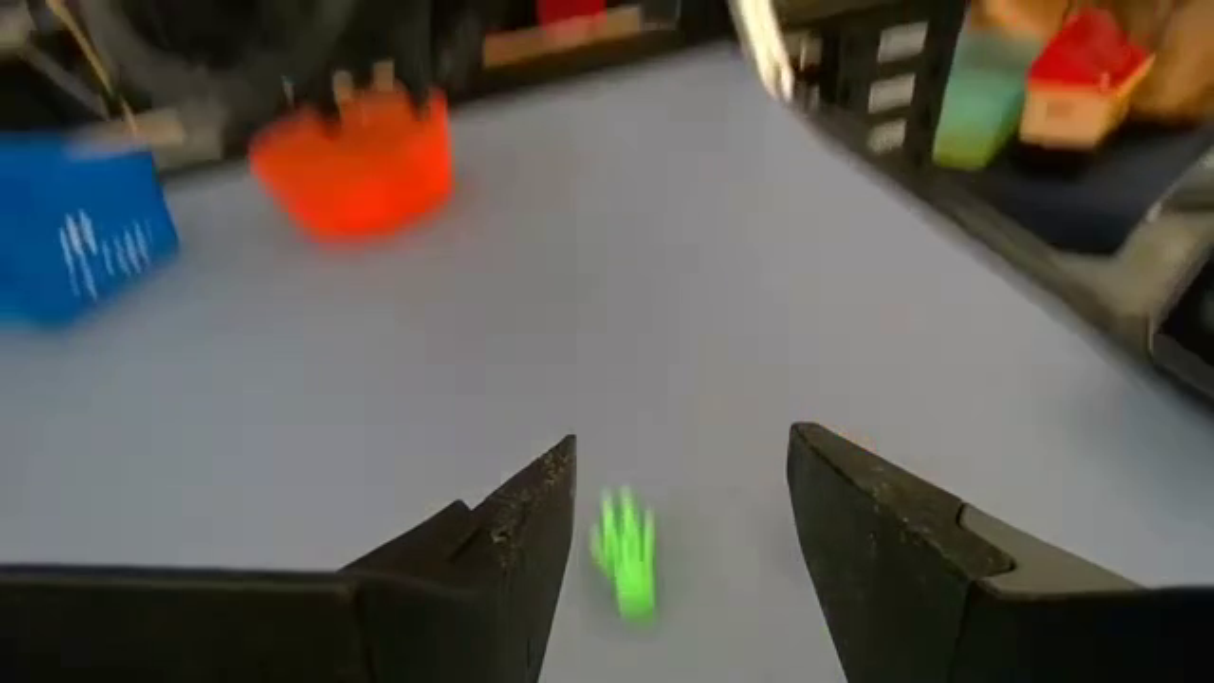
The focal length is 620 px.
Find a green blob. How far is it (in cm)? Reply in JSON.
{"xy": [621, 537], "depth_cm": 18.2}
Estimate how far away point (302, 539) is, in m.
0.210
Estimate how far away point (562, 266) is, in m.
0.312
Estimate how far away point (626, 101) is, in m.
0.467
